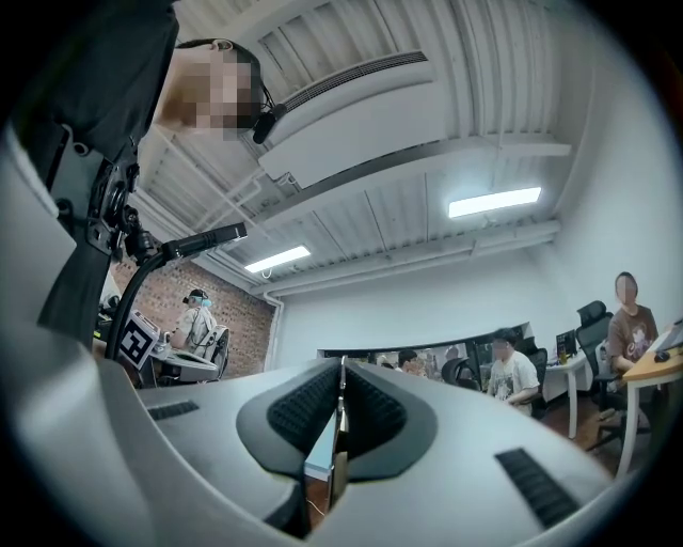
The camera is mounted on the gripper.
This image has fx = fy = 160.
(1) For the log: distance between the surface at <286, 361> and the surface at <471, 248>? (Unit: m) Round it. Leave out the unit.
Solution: 3.5
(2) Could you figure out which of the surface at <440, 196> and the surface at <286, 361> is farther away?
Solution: surface at <286, 361>
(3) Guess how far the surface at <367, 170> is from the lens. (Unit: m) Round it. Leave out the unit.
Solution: 1.3
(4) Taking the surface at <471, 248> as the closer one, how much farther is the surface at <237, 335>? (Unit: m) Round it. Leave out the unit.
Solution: 0.8
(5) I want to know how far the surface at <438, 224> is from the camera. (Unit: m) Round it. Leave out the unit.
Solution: 2.1
